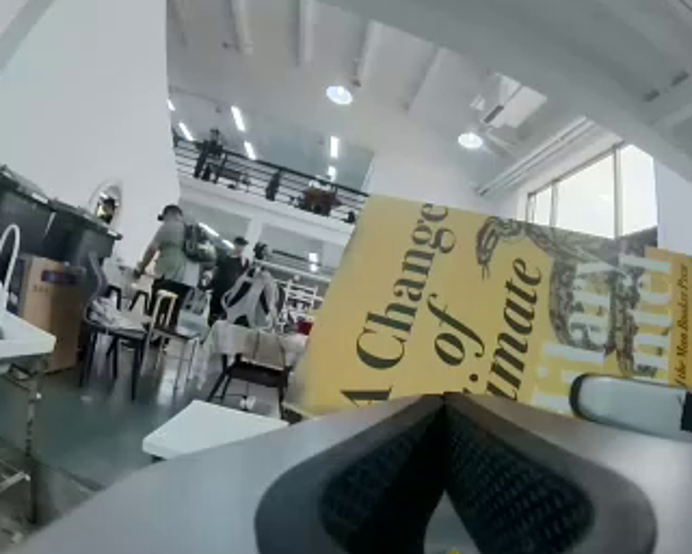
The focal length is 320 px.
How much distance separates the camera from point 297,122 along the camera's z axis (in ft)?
21.212

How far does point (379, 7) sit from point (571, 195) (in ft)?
18.732

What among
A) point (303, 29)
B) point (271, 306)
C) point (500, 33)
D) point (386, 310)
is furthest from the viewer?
point (303, 29)

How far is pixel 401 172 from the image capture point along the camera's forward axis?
6.908 m

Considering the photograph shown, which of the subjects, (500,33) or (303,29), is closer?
(500,33)

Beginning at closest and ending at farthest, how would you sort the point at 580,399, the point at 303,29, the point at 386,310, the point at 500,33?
1. the point at 580,399
2. the point at 386,310
3. the point at 500,33
4. the point at 303,29

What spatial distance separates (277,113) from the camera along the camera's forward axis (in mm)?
6380

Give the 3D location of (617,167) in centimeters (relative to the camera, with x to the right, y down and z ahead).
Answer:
(453.6, -181.1, 410.1)

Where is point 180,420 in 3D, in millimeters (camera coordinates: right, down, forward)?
(-501, 425, 959)

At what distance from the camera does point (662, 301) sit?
0.172 metres

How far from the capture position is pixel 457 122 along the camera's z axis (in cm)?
616.4

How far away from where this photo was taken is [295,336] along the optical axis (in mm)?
2370

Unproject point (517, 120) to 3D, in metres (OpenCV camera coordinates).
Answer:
(3.243, -3.076, 5.306)

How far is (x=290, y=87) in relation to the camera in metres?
6.249

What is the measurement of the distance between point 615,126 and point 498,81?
397.1 centimetres

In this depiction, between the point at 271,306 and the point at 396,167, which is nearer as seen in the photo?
the point at 271,306

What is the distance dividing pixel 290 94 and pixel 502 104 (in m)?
4.254

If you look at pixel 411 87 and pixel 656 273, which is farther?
pixel 411 87

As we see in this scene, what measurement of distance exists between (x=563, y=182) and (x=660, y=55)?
17.110ft

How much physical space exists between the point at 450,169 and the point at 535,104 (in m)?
2.581

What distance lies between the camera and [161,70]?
3.387m

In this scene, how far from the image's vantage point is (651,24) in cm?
98.4

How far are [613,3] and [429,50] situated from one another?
14.523 feet
